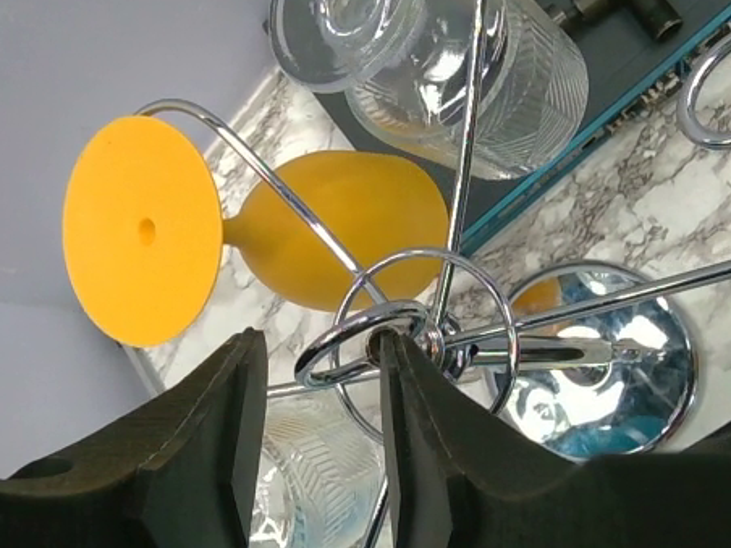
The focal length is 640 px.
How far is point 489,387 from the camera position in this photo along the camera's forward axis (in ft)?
1.60

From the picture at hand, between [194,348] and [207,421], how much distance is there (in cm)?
55.7

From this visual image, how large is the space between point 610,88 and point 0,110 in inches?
18.31

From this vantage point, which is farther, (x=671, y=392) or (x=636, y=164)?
(x=636, y=164)

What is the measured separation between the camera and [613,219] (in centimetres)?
46.3

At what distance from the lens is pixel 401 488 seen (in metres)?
0.12

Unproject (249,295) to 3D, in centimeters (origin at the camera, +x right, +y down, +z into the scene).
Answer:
(-11.0, 2.0, 60.3)

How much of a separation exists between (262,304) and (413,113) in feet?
1.34

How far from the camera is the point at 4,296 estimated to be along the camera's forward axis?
2.110 ft

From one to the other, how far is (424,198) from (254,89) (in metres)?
0.39

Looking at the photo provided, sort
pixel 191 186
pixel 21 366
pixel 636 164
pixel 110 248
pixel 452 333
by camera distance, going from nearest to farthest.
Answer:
1. pixel 452 333
2. pixel 191 186
3. pixel 110 248
4. pixel 636 164
5. pixel 21 366

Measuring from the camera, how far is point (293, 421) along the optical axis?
0.831 ft

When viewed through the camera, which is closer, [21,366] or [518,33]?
[518,33]

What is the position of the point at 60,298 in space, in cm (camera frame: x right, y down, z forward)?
(-34.0, 2.7, 69.6)

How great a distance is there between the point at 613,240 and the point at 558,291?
54 millimetres

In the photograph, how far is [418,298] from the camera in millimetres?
346

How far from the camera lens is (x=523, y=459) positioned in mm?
76

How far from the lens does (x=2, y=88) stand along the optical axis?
48.6 centimetres

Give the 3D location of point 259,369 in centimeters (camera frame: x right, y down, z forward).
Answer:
(-2.4, 2.2, 14.5)

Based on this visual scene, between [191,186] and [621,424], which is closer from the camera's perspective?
[191,186]

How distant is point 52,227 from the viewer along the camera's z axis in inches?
24.39

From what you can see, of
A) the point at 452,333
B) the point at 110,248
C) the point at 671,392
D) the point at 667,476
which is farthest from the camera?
the point at 671,392

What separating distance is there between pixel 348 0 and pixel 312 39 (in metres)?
0.01
